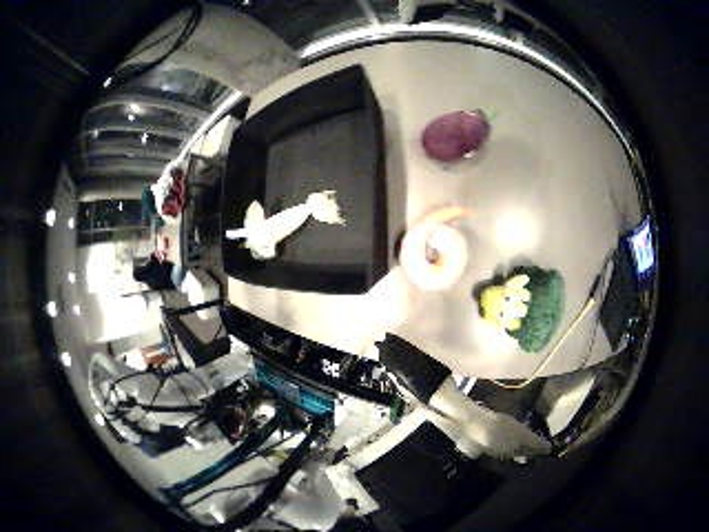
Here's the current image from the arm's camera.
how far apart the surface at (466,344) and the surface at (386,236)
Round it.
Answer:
Close to 0.28 m.
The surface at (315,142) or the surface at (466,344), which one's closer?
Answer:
I'd say the surface at (466,344).
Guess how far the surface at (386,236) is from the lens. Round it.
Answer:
Somewhere near 0.31 m.
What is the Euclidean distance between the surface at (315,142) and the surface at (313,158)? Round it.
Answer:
Around 0.05 m, point to point.
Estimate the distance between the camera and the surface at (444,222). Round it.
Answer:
Roughly 0.29 m.
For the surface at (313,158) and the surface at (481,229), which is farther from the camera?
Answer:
It's the surface at (313,158).
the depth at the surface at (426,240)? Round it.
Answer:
Close to 0.29 m.
